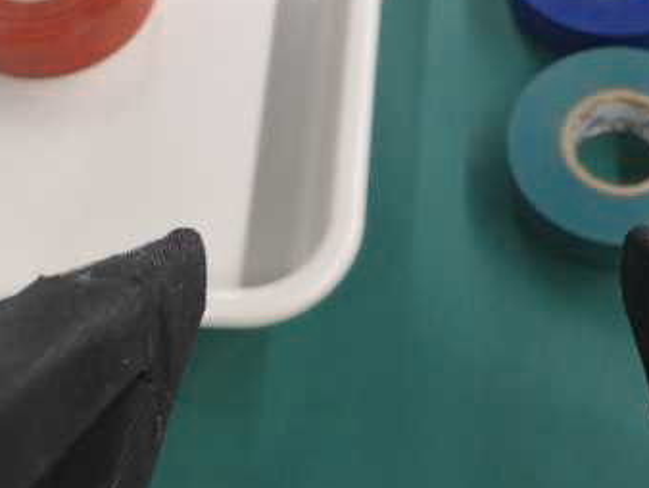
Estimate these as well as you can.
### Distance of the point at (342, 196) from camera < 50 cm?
yes

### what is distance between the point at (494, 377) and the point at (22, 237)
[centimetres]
About 15.6 cm, straight-line.

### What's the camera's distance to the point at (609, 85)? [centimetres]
37.8 cm from the camera.

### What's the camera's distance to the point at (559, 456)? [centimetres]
The camera is 34.6 cm from the point at (559, 456).

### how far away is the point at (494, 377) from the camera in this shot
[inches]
14.1 in.

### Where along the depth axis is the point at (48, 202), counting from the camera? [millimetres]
Somewhere near 400 mm.

